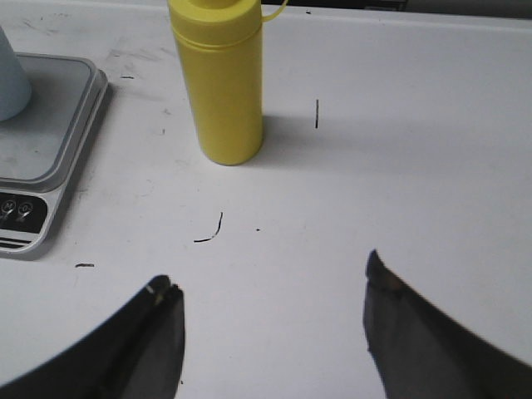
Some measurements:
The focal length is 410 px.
Query: I'm trying to aim at the bottle seen at x=217, y=32 — tell me the sideways and up/down shift.
A. 3.3cm to the left; 7.3cm down
B. 3.3cm to the right; 7.3cm up
C. 3.3cm to the left; 7.3cm up
D. 3.3cm to the right; 7.3cm down
Result: C.
Query: How far ahead of the fingertips is the scale seen at x=43, y=140, measured along the gripper's pointing direction?
A. 37.5cm
B. 25.3cm
Result: B.
Query: find the forward offset of the bottle seen at x=217, y=32 from the fingertips along the gripper's pointing direction
A. 10.3cm
B. 6.0cm
C. 17.7cm
D. 30.5cm
Result: C.
Query: teleop check: sideways distance from claw to the scale seen at x=43, y=140?
A. 19.7cm to the left
B. 19.7cm to the right
Result: A.
